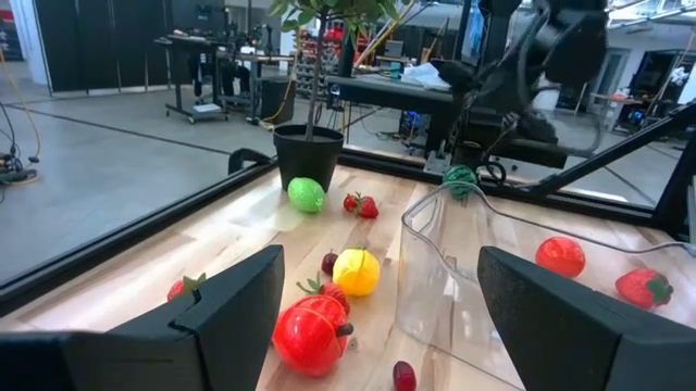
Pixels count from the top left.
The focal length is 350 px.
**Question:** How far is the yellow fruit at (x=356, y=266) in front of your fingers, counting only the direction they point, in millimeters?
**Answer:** Roughly 222 mm

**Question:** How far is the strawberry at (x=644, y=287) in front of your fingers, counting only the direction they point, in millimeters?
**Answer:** Roughly 249 mm

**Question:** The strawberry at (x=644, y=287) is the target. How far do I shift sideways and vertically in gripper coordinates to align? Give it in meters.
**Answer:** 0.328 m right / 0.178 m down

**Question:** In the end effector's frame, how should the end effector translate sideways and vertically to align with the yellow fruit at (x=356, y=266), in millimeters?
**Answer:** 6 mm left / 135 mm down

